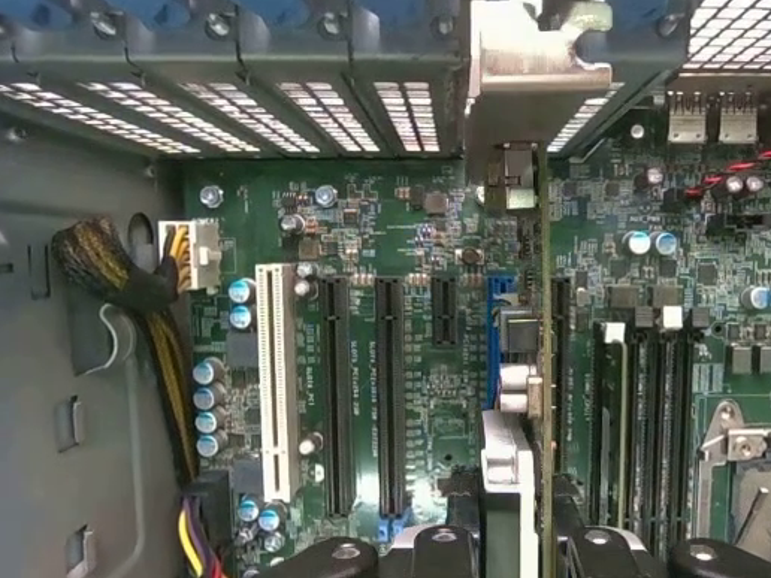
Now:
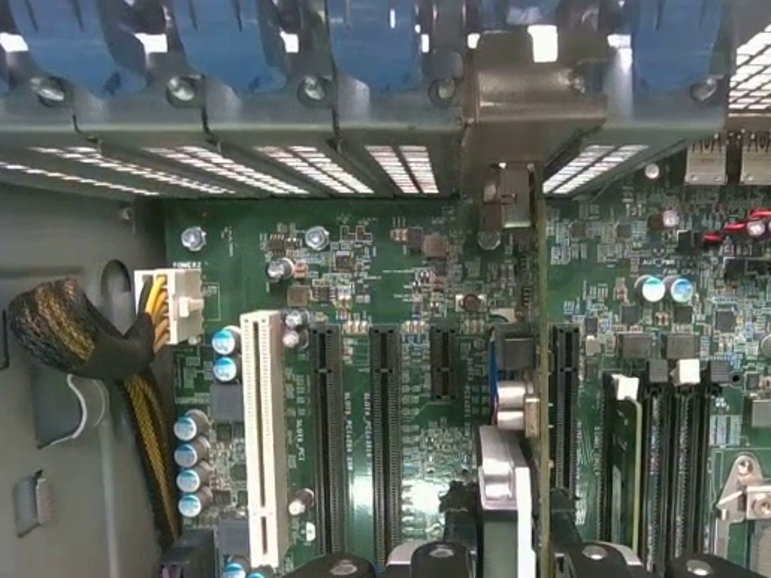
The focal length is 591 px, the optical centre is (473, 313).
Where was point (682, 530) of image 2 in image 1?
[667, 472]
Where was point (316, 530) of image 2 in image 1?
[324, 472]
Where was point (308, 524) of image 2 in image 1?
[317, 466]
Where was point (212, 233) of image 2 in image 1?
[229, 191]
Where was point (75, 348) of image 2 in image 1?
[111, 277]
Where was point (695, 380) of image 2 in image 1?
[678, 325]
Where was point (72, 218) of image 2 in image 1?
[103, 169]
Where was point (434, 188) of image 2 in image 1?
[434, 145]
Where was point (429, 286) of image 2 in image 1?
[430, 240]
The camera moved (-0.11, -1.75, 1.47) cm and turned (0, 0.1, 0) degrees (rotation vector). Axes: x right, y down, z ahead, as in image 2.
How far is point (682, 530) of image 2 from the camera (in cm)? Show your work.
Match in image 1: (667, 472)
Lens distortion: small
Corrected for the turn = (667, 472) rotated by (0, -0.1, 0) degrees = (666, 472)
Disparity in y = 472 − 530 = -58 px
Pixels from centre = 472 − 313 = 159 px
Depth = (focal length × move down − pixels from centre × move ahead) ÷ disparity = (591 × (-1.75) − 159 × 1.47) ÷ (-58) = (-1034.25 − 233.73) ÷ (-58) = -1267.98 ÷ (-58) = 21.9 cm
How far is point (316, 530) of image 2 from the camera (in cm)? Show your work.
Match in image 1: (324, 472)
Lens distortion: small
Corrected for the turn = (324, 472) rotated by (0, -0.1, 0) degrees = (323, 472)
Disparity in y = 472 − 530 = -58 px
Pixels from centre = 472 − 313 = 159 px
Depth = (focal length × move down − pixels from centre × move ahead) ÷ disparity = (591 × (-1.75) − 159 × 1.47) ÷ (-58) = (-1034.25 − 233.73) ÷ (-58) = -1267.98 ÷ (-58) = 21.9 cm
